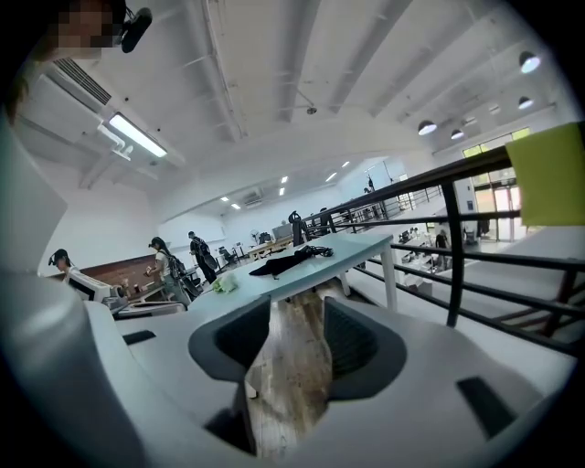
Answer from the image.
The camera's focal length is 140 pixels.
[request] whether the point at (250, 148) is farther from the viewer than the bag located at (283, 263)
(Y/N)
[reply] Y.
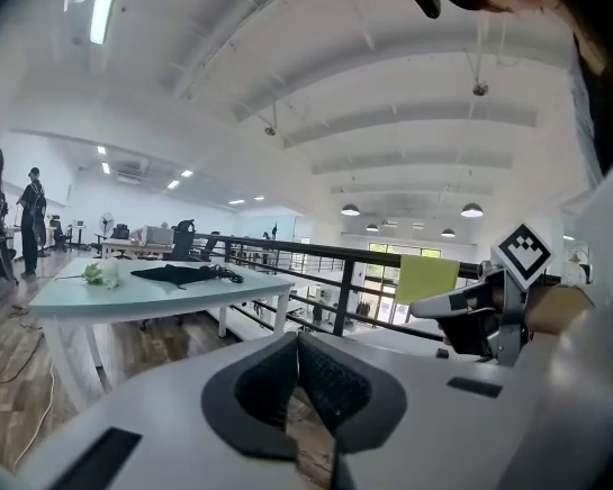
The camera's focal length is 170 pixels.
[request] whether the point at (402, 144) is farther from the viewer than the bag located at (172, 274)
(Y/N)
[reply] Y.
